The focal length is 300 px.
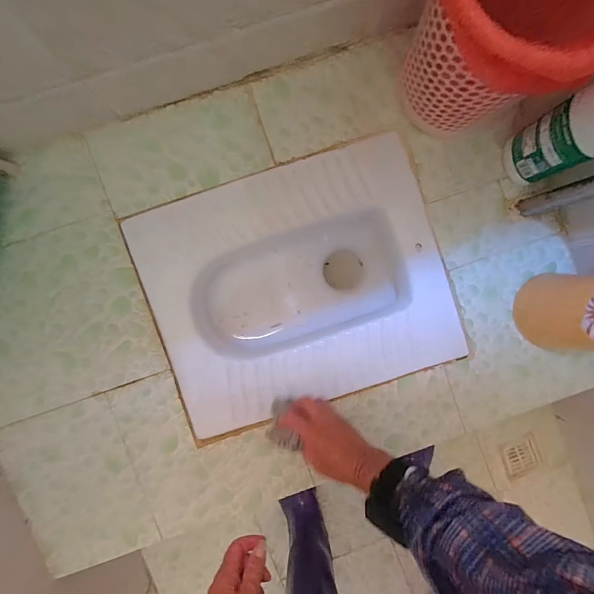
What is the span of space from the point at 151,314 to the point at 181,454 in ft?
0.859

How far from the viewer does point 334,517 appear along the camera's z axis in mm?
736

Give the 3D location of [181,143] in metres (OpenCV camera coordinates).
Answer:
(-0.200, -0.266, 0.517)

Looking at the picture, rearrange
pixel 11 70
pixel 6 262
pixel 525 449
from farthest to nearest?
pixel 525 449 → pixel 6 262 → pixel 11 70

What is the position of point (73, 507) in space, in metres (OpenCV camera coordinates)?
(-0.413, 0.391, 0.552)

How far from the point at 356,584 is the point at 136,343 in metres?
0.813

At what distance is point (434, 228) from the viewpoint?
53.6cm

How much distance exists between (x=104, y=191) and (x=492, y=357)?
2.452 feet

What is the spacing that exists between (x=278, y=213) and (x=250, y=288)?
0.549 ft

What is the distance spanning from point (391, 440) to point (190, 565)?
63.2 cm

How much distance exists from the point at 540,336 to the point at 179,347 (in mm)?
623

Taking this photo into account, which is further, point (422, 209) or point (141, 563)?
point (141, 563)

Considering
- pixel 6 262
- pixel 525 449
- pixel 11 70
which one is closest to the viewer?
pixel 11 70

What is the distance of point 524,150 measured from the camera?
1.546ft

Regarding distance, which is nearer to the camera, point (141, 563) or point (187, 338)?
point (187, 338)

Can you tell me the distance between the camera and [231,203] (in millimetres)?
539

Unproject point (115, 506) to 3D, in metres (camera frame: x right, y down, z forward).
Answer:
(-0.337, 0.388, 0.553)

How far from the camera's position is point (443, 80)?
1.288ft

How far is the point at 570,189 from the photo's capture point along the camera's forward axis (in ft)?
1.480

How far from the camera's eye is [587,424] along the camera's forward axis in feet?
2.163

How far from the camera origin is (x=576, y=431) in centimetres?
68.1

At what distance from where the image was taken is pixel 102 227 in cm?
52.6

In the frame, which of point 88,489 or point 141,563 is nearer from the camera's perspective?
point 88,489
